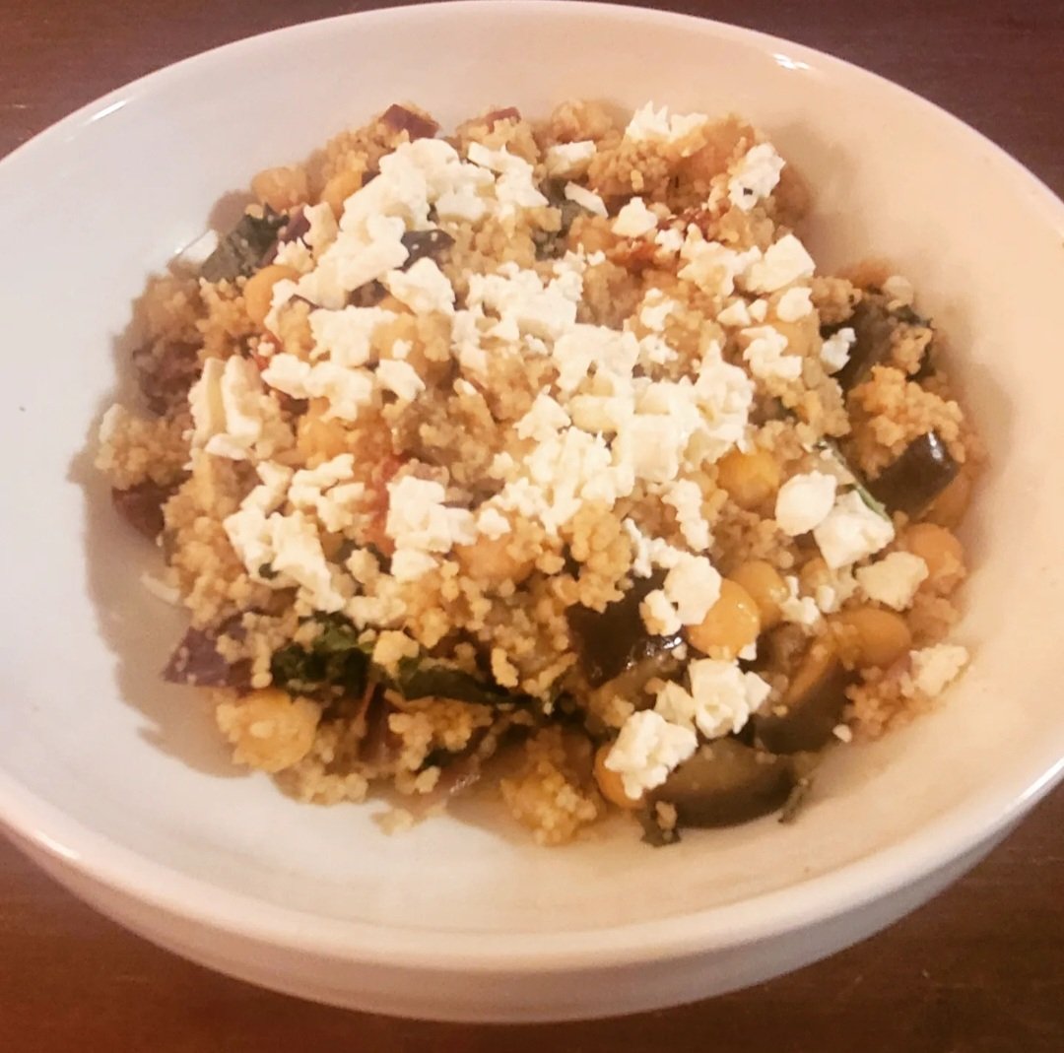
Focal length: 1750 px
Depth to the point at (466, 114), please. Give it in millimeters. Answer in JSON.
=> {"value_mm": 373}
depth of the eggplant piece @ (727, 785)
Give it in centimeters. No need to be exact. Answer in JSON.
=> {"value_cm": 29}
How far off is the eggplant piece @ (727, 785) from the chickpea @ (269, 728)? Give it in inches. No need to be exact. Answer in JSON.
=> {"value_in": 3}
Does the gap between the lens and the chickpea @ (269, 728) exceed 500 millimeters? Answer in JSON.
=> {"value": false}
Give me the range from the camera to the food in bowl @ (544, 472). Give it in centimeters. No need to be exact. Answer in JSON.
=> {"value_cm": 30}
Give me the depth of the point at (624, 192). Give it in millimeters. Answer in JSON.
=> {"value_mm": 356}
